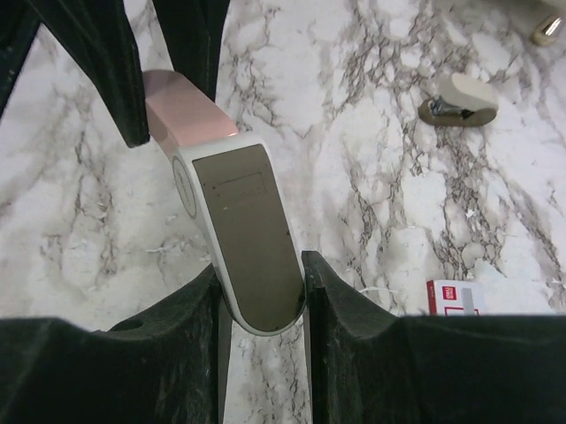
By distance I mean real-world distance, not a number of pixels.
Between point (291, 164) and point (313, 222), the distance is 0.054m.
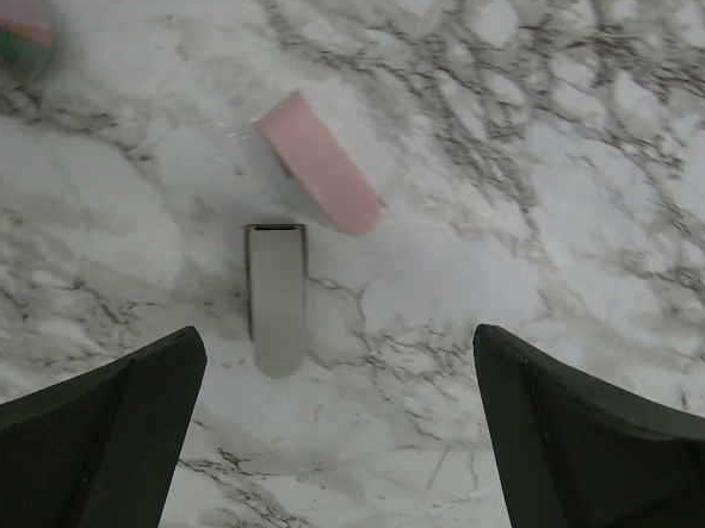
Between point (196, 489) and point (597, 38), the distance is 0.311m.
